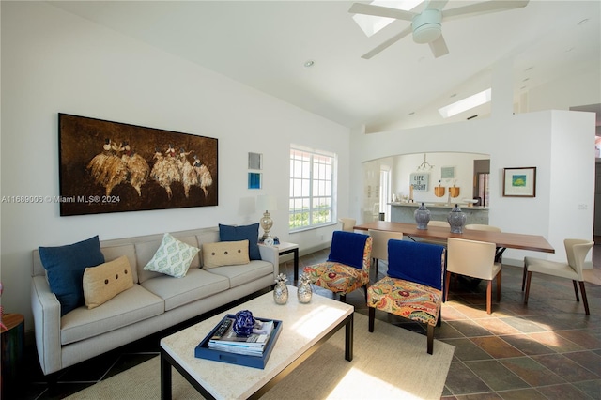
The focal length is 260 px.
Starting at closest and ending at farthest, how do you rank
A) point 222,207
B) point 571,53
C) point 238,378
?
point 238,378
point 222,207
point 571,53

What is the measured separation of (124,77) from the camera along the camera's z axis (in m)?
2.78

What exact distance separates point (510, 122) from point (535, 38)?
1.46m

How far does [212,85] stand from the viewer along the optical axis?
11.9 ft

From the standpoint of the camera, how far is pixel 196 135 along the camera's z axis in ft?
11.3

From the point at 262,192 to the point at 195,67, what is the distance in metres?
2.05

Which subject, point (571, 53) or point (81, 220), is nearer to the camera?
point (81, 220)

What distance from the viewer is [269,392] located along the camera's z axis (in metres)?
1.81

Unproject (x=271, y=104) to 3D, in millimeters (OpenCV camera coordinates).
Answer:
(-498, -1657, 4531)

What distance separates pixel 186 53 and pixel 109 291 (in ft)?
9.04

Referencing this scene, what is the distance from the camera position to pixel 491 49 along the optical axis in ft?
15.2

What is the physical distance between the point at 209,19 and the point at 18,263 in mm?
2902

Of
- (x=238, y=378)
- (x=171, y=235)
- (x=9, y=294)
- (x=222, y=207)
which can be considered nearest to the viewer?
(x=238, y=378)

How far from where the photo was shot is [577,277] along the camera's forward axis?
9.73 ft

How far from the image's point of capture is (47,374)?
5.52 feet

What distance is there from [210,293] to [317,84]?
12.0 feet

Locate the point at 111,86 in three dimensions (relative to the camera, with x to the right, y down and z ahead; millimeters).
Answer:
(-1951, -1167, 2688)

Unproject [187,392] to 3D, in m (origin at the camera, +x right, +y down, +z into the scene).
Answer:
(-0.78, 1.33, 1.80)

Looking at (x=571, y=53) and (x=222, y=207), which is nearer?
(x=222, y=207)

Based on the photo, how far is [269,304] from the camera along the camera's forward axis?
2.19m

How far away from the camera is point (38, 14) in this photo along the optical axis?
2.26 metres

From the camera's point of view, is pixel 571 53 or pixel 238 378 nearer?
pixel 238 378

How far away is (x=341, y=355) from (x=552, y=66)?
7.32 metres
